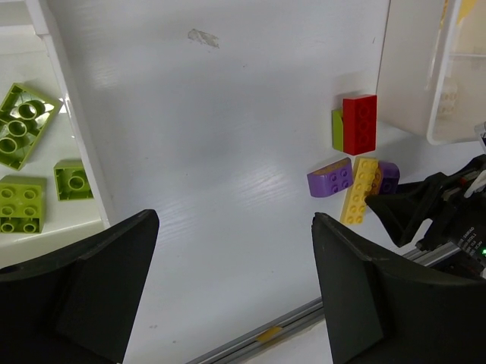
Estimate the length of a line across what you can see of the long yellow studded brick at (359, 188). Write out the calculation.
Actual size ≈ 9.5 cm
Edges: (351, 224), (367, 157)
Size in pixels = √((367 − 351)² + (224 − 157)²) = 69 px
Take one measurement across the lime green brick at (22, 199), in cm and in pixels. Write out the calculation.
Actual size ≈ 5.0 cm
Edges: (22, 177), (22, 232)
Size in pixels = 232 − 177 = 55 px
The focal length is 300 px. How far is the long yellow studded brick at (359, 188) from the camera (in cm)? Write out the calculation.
Depth = focal length × actual size ÷ size in pixels = 300 × 9.5 ÷ 69 = 41.3 cm
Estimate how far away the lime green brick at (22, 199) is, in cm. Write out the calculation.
Depth = focal length × actual size ÷ size in pixels = 300 × 5.0 ÷ 55 = 27.3 cm
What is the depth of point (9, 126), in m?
0.233
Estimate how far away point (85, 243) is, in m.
0.099
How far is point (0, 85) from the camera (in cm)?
24.1
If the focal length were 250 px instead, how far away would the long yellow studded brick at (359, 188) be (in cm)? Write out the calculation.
Depth = focal length × actual size ÷ size in pixels = 250 × 9.5 ÷ 69 = 34.4 cm
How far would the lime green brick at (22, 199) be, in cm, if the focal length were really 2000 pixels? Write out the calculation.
Depth = focal length × actual size ÷ size in pixels = 2000 × 5.0 ÷ 55 = 181.8 cm
